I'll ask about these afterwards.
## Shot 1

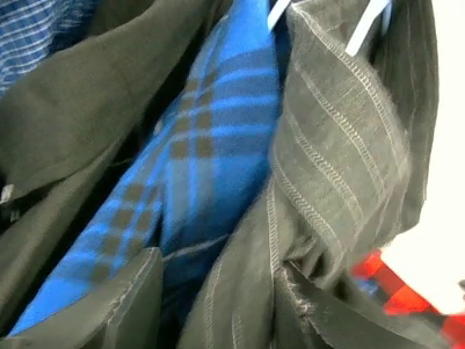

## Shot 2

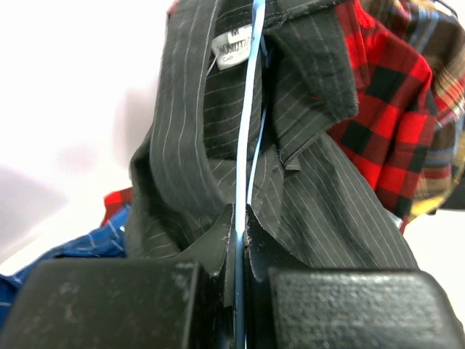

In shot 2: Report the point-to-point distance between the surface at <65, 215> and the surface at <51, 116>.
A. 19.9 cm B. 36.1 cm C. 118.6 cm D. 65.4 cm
A. 19.9 cm
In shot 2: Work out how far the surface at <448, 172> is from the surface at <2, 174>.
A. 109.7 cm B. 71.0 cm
B. 71.0 cm
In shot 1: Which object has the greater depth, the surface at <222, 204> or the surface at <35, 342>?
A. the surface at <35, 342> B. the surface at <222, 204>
B. the surface at <222, 204>
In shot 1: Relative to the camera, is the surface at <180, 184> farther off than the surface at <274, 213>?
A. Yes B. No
A. Yes
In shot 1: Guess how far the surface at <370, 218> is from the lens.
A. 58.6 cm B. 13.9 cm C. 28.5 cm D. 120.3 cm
B. 13.9 cm
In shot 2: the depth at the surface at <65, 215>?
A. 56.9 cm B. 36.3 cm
A. 56.9 cm
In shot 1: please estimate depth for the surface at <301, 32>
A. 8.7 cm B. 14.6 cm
B. 14.6 cm
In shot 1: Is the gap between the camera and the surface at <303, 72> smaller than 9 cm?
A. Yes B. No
B. No
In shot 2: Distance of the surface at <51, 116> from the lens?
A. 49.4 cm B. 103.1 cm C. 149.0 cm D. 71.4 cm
A. 49.4 cm
